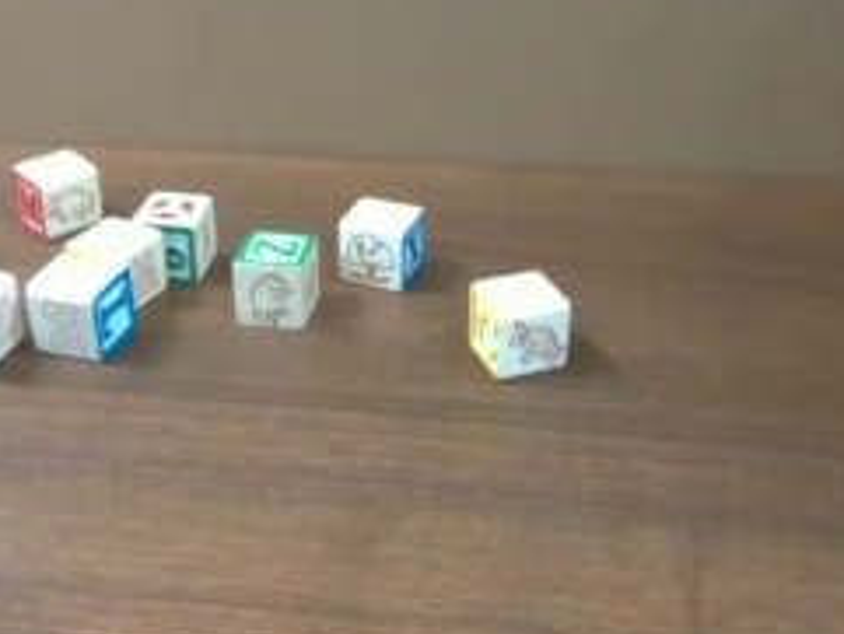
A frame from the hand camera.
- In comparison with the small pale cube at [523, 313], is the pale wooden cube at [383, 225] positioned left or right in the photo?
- Left.
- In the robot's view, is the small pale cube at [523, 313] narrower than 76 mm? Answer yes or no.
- Yes.
